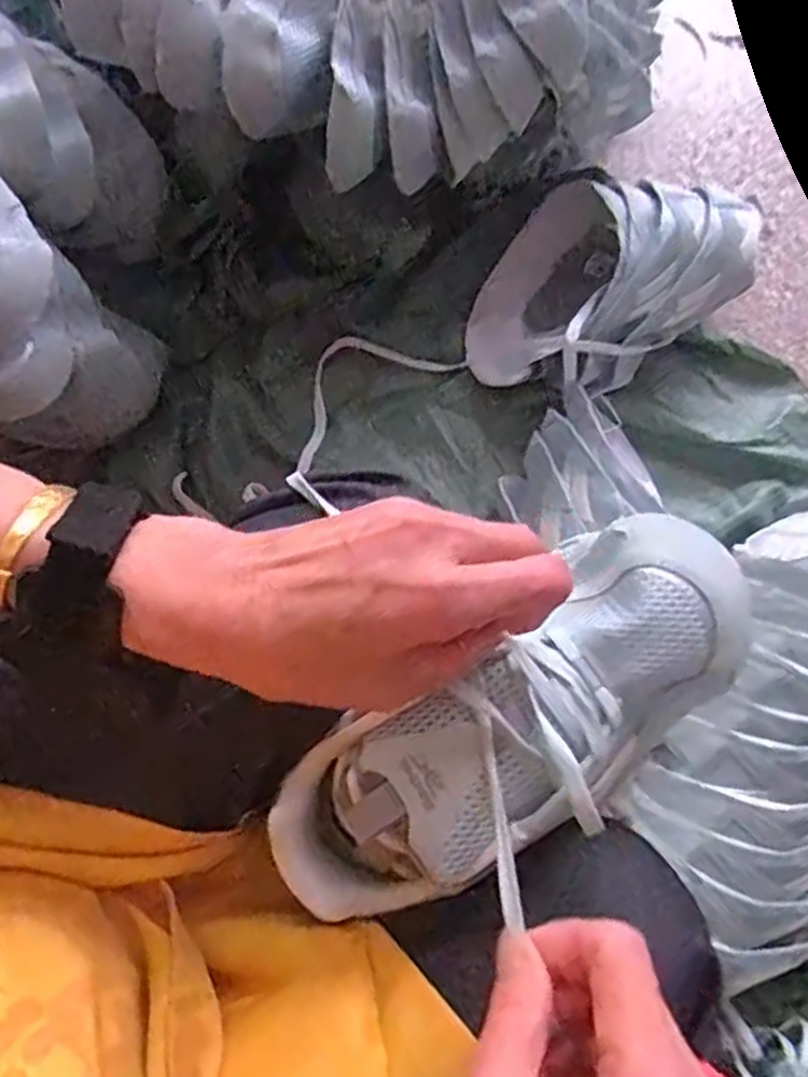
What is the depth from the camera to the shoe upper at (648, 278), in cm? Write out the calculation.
Opposite edges: (482, 285), (751, 285)
True size parallel to the image plane ≈ 27.3 cm
Size in the image = 751 - 482 = 269 px
Focal length ≈ 780 px
Distance = focal length · true size / size in the image = 780 · 27.3 / 269 = 79.2 cm
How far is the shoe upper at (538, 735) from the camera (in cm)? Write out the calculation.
Opposite edges: (301, 903), (728, 552)
True size parallel to the image plane ≈ 24.3 cm
Size in the image = √((728 - 301)² + (903 - 552)²) = 553 px
Distance = focal length · true size / size in the image = 780 · 24.3 / 553 = 34.3 cm
